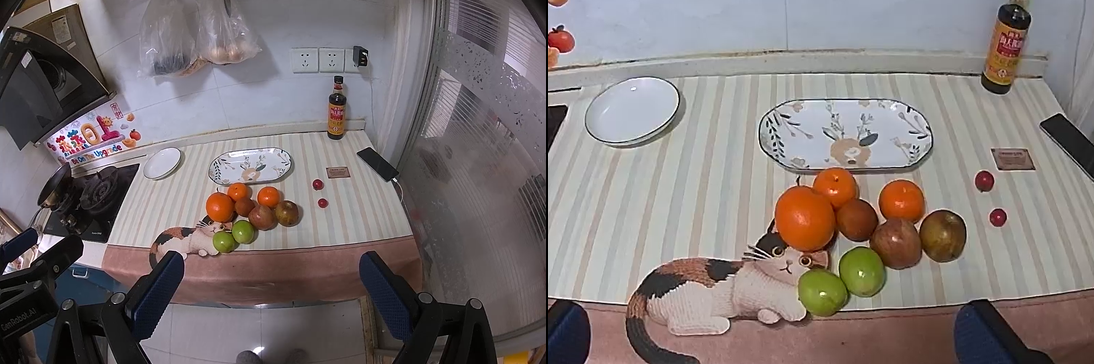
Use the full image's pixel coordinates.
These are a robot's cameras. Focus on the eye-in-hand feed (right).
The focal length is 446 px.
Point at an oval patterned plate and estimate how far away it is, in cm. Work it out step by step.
Location: (844, 134)
Edge pixels: (757, 135), (932, 135)
Apparent size = 932 - 757 = 175 px
Real size ≈ 28.2 cm
Depth = focal length * real size / apparent size = 446 * 28.2 / 175 = 71.9 cm
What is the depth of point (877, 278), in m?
0.517
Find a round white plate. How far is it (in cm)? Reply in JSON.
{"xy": [632, 110], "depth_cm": 78.7}
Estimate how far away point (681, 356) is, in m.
0.499
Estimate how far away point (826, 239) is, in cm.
56.2
